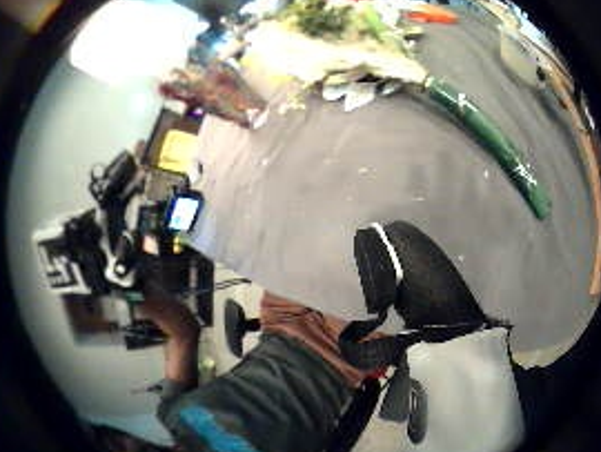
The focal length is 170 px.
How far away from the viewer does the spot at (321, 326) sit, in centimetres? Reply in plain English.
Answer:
From the lens, the spot at (321, 326) is about 42.2 cm away.
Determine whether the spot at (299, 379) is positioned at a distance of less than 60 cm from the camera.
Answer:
Yes.
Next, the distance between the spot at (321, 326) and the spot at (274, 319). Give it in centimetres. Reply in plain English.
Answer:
The distance from the spot at (321, 326) to the spot at (274, 319) is 15.9 cm.
